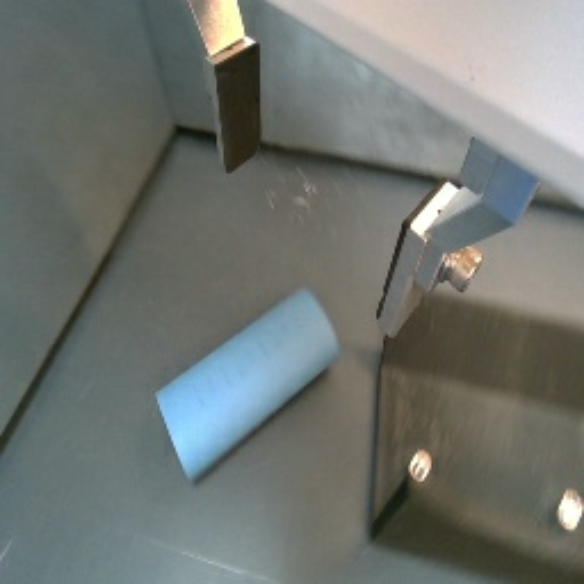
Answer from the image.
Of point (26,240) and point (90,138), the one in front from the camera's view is point (26,240).
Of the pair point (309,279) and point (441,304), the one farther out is point (309,279).
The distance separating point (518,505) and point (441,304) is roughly 88 mm.
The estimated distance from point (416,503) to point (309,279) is 153 mm.
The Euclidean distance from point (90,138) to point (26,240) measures 79 mm.
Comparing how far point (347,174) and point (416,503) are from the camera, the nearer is point (416,503).
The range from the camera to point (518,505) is 186 mm.
